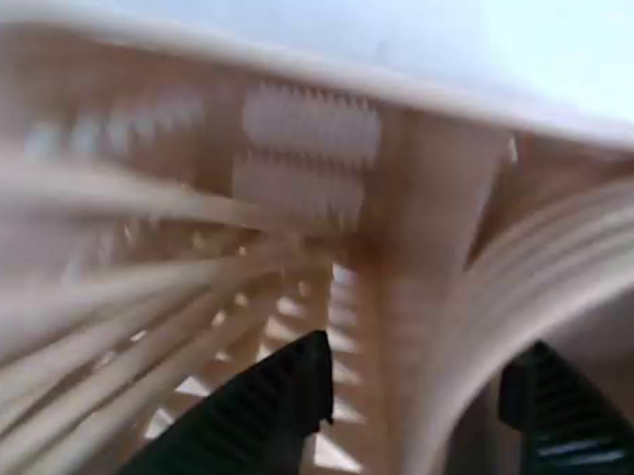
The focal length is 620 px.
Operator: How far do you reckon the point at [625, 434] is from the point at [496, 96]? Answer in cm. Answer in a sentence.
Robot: The 3D distance between the point at [625, 434] and the point at [496, 96] comes to 14.1 centimeters.
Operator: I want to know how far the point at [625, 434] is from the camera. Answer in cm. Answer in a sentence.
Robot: The point at [625, 434] sits 9.3 centimeters from the camera.
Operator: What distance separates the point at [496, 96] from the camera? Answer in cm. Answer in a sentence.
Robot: The point at [496, 96] is at a depth of 20.9 centimeters.
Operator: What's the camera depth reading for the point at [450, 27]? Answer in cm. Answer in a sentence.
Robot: The depth of the point at [450, 27] is 21.2 centimeters.
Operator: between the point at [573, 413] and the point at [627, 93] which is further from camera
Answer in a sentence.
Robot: Depth comparison of the point at [573, 413] and the point at [627, 93]: the farther is the point at [627, 93].
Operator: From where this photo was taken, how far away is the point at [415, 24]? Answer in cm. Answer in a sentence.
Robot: Looking through the camera, the point at [415, 24] is about 21.2 centimeters away.
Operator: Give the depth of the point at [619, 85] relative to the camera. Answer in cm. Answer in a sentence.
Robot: The depth of the point at [619, 85] is 20.8 centimeters.
